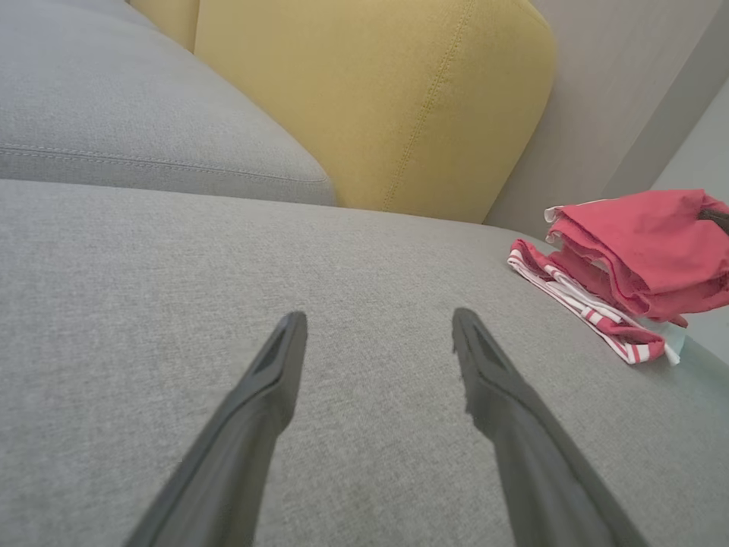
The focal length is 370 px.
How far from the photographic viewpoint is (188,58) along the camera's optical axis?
92.0cm

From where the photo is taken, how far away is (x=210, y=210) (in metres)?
0.277

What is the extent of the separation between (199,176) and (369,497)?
0.425m

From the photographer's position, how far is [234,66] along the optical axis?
3.203 feet

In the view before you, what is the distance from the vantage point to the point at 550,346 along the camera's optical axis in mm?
257

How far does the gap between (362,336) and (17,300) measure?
144 mm

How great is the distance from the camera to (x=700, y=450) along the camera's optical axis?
0.741 feet

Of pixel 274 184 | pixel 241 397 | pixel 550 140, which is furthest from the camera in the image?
pixel 550 140

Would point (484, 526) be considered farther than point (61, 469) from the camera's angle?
Yes

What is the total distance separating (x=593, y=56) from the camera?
62.8cm

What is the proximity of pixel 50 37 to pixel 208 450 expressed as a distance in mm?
787

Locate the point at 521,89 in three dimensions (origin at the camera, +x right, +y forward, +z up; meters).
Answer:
(0.250, 0.591, 0.294)

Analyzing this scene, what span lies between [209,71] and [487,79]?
64.4 centimetres

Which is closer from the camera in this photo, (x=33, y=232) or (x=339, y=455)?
(x=339, y=455)

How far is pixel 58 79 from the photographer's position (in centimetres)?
43.1

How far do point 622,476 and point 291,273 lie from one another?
0.683ft

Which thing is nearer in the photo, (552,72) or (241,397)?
(241,397)

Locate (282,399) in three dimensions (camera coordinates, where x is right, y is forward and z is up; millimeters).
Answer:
(-18, 81, -28)

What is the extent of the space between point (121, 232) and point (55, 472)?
14.4 cm

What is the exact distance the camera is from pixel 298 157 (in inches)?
22.78

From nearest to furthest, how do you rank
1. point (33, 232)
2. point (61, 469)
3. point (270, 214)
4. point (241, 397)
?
point (241, 397)
point (61, 469)
point (33, 232)
point (270, 214)

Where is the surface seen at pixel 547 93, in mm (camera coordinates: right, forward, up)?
(316, 640, 313)

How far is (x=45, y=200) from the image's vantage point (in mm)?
222
